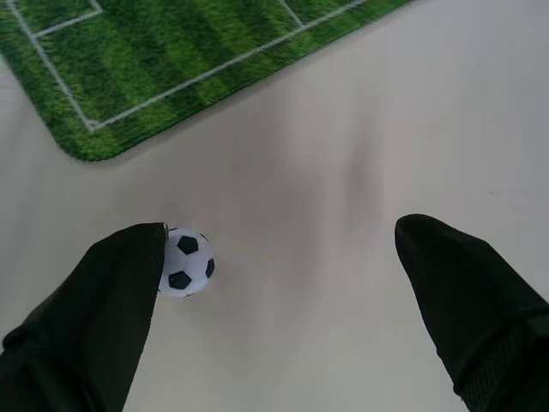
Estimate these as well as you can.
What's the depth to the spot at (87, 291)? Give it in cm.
That's 6.2 centimetres.
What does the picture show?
Two dark gripper fingers are over a pale surface, with a small black and white soccer ball by the left finger and a green mat printed like a sports pitch at the top.
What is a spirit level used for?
A spirit level is used to check whether a surface is level or upright.
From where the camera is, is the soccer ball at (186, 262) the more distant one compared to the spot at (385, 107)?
nope
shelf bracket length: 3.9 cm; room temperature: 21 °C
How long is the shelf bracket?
The shelf bracket is 3.9 cm long.
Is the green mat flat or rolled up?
Lying flat
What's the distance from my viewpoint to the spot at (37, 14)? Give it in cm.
13.7 centimetres.
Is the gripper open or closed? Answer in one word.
Open
